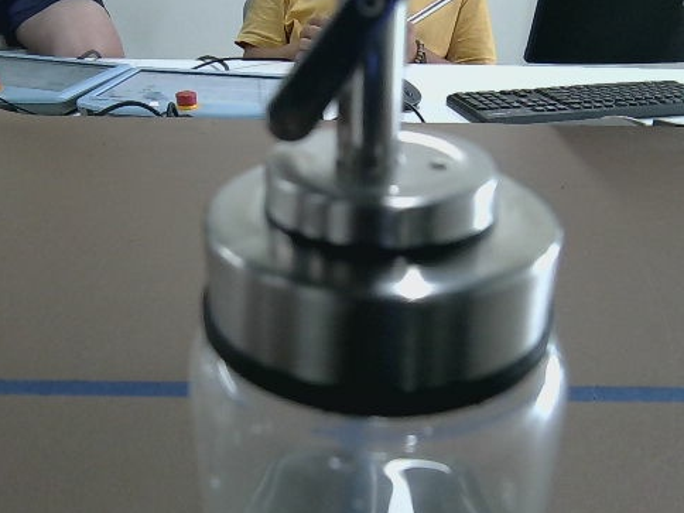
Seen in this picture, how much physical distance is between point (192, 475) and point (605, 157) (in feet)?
1.550

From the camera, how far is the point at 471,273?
3.09 inches

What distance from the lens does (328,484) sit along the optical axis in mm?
121

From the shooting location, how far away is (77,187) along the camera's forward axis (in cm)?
49.7

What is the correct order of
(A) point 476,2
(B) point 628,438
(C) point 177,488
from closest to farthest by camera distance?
(C) point 177,488
(B) point 628,438
(A) point 476,2

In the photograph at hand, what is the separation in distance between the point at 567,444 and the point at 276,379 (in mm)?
235

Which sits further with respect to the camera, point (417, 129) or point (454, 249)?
point (417, 129)

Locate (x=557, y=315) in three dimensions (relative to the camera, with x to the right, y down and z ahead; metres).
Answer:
(0.120, 0.033, 0.367)

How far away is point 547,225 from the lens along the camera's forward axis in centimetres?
8.7

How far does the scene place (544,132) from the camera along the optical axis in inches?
25.35

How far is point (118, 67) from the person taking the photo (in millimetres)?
1103

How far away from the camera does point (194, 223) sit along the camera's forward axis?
0.451 metres

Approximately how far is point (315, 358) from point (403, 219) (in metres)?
0.020

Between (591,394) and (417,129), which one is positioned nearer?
(591,394)

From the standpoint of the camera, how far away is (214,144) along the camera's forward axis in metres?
0.586

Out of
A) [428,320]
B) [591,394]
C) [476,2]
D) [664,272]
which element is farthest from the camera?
[476,2]

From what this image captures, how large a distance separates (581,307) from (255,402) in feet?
1.025

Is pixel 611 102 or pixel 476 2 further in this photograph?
pixel 476 2

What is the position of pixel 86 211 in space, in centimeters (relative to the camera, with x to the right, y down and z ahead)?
(-18.1, -3.2, 46.1)

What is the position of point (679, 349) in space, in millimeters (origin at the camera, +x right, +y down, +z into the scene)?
(175, 49, 343)

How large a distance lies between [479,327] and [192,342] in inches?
10.79

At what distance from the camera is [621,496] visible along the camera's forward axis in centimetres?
25.8

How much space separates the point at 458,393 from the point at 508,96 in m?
1.038
